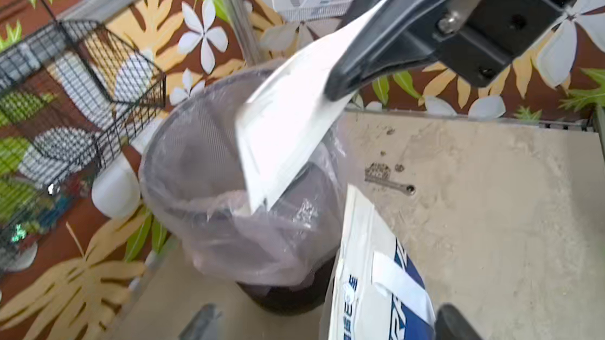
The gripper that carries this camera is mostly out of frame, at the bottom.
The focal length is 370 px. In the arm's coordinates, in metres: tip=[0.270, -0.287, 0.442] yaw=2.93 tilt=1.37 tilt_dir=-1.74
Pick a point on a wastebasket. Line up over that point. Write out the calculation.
Wastebasket: pixel (270, 249)
Going straight down, the gripper lands: below the image
Gap right in the image ≈ -0.109 m
Gap up in the image ≈ 0.173 m
Image right, in the arm's axes = (cos(yaw), sin(yaw)) = (cos(2.93), sin(2.93)) = (-0.978, 0.210)
Image up, in the arm's axes = (-sin(yaw), cos(yaw)) = (-0.210, -0.978)
Move = gap right · image right + gap up · image up = -0.109 · (-0.978, 0.210) + 0.173 · (-0.210, -0.978) = (0.070, -0.192) m
New position = tip + move = (0.270, -0.287) + (0.070, -0.192) = (0.340, -0.479) m
Distance to move = √(0.070² + (-0.192)²) = 0.204 m
Lined up to begin with (within 0.02 m)? 0.204 ≥ 0.02, so no
